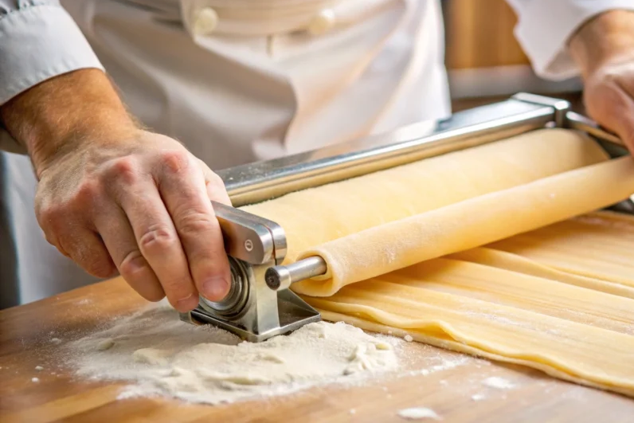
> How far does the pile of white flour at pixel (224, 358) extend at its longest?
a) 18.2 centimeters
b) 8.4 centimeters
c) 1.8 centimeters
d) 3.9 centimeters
a
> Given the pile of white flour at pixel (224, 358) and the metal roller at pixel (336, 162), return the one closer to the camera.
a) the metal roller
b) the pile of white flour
b
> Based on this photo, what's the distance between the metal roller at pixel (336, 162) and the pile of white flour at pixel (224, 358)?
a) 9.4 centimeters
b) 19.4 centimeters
b
